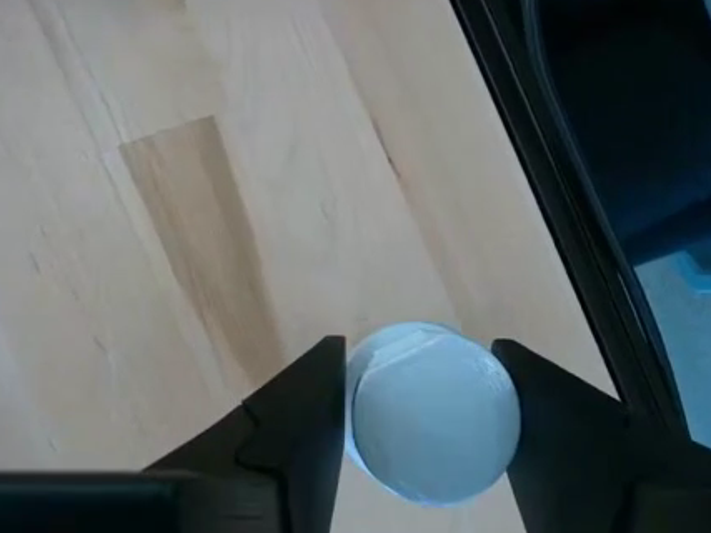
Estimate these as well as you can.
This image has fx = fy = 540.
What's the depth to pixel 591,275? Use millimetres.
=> about 212 mm
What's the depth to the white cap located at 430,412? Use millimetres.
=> about 85 mm
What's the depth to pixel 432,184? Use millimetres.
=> about 198 mm
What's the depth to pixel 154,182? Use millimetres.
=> about 171 mm
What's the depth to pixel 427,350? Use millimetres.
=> about 88 mm
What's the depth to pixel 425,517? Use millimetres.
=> about 184 mm
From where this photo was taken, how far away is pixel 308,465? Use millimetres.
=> about 70 mm
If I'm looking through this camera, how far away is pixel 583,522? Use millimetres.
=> about 67 mm
